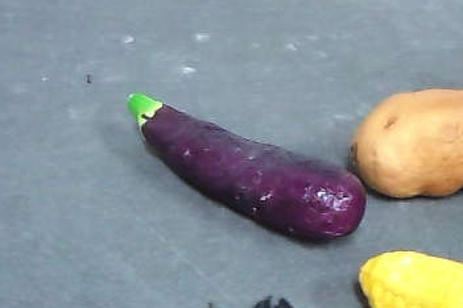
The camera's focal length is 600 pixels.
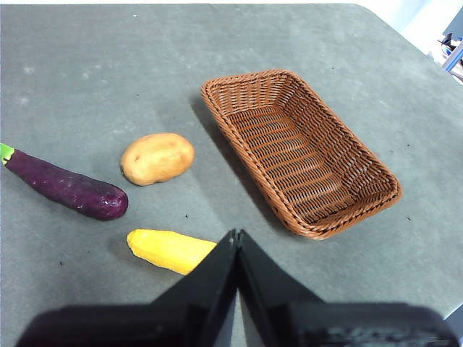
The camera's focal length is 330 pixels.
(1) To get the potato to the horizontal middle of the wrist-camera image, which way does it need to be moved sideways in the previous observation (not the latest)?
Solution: Left.
